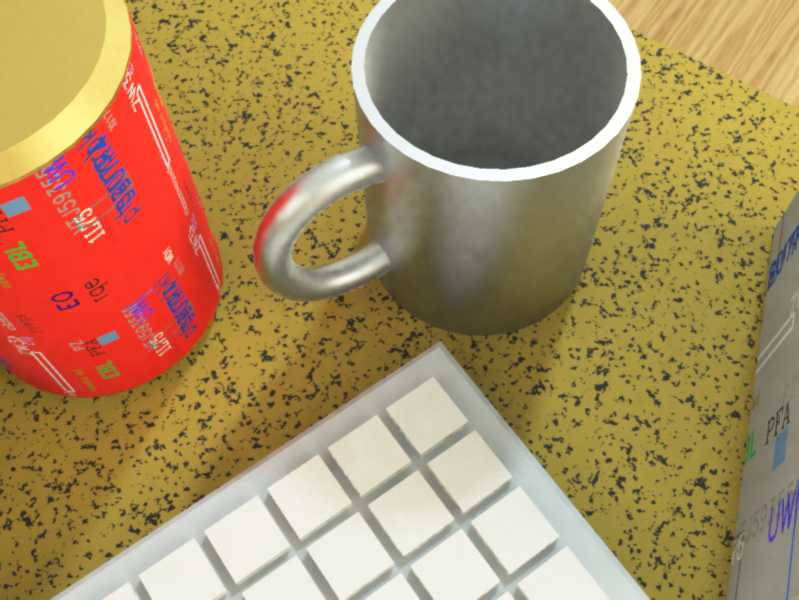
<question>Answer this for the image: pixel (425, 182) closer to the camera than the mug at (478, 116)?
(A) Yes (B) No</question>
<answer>A</answer>
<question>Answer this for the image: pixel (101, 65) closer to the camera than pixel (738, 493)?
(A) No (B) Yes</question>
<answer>B</answer>
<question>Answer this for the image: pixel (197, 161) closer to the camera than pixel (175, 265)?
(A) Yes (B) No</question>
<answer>B</answer>
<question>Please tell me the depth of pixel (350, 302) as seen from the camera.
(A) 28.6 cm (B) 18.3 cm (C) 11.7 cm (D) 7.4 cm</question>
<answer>A</answer>
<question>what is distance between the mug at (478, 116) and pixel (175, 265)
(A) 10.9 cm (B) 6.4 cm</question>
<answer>A</answer>
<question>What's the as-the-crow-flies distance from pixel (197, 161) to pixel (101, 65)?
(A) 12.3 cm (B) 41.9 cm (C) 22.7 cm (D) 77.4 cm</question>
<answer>A</answer>
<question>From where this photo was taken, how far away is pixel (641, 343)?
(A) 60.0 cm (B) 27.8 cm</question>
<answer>B</answer>
